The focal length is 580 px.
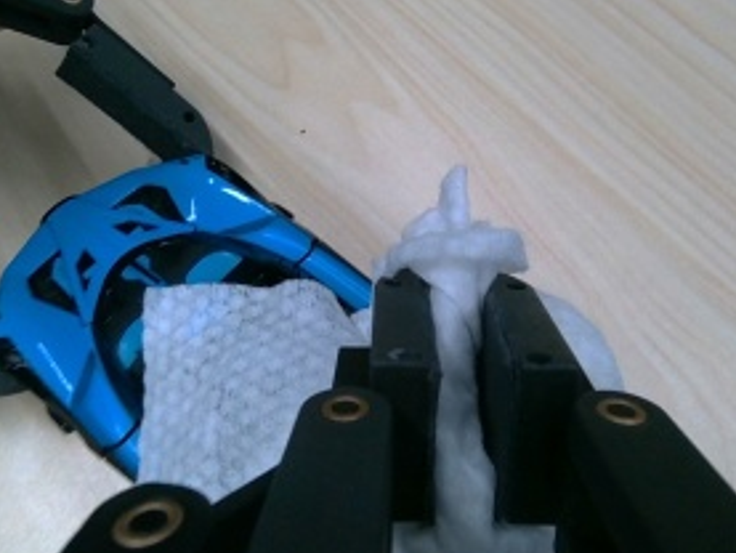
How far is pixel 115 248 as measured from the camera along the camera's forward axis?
0.443 feet

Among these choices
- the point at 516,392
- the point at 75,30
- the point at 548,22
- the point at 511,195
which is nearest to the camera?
the point at 516,392

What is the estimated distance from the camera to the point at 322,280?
13.8 centimetres

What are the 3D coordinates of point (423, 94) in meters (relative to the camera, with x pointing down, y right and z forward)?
(-0.059, 0.018, 0.187)

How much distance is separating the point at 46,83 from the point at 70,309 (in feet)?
0.322

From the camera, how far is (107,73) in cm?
14.6

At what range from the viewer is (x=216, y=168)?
14.5 cm

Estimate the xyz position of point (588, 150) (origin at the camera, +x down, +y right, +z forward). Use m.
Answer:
(-0.039, 0.069, 0.177)

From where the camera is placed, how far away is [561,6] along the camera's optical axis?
20.7 cm

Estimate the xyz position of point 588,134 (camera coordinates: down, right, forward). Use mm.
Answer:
(-45, 70, 180)

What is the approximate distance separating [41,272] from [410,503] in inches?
4.13

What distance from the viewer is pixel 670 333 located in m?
0.149

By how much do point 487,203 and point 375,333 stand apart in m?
0.098

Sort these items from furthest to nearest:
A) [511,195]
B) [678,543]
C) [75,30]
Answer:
1. [511,195]
2. [75,30]
3. [678,543]

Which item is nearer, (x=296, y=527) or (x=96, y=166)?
(x=296, y=527)

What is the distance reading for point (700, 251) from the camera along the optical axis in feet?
0.526

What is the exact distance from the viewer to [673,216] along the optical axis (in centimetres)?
16.6

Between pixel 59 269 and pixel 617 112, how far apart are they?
16.8cm

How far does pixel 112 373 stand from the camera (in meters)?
0.121

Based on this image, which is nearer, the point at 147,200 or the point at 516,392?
the point at 516,392

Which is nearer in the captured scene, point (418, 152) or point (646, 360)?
point (646, 360)

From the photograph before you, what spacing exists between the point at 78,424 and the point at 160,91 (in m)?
0.085
